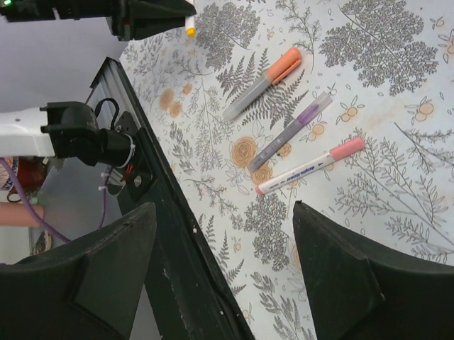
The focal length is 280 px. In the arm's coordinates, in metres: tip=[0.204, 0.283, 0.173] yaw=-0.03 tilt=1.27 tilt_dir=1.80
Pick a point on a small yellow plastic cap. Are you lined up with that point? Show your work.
Small yellow plastic cap: pixel (191, 31)
Spot straight below the gripper: (332, 231)
Offset right in the picture ≈ -0.117 m
Offset up in the picture ≈ 0.248 m
Picture right, in the arm's axes = (cos(yaw), sin(yaw)) = (cos(-0.03), sin(-0.03)) = (1.000, -0.030)
Picture up, in the arm's axes = (-sin(yaw), cos(yaw)) = (0.030, 1.000)
Move = offset right × picture right + offset up × picture up = -0.117 × (1.000, -0.030) + 0.248 × (0.030, 1.000) = (-0.110, 0.252) m
Goal = tip + move = (0.204, 0.283) + (-0.110, 0.252) = (0.094, 0.535) m
Distance to move = √((-0.110)² + 0.252²) = 0.275 m
Lined up (within 0.02 m)? 0.275 ≥ 0.02, so no
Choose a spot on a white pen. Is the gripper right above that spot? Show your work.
White pen: pixel (353, 145)
Spot straight below the gripper: (332, 231)
Offset right in the picture ≈ 0.033 m
Offset up in the picture ≈ 0.076 m
Picture right, in the arm's axes = (cos(yaw), sin(yaw)) = (cos(-0.03), sin(-0.03)) = (1.000, -0.030)
Picture up, in the arm's axes = (-sin(yaw), cos(yaw)) = (0.030, 1.000)
Move = offset right × picture right + offset up × picture up = 0.033 × (1.000, -0.030) + 0.076 × (0.030, 1.000) = (0.035, 0.075) m
Goal = tip + move = (0.204, 0.283) + (0.035, 0.075) = (0.239, 0.358) m
Distance to move = √(0.035² + 0.075²) = 0.083 m
Lined up (within 0.02 m)? 0.083 ≥ 0.02, so no
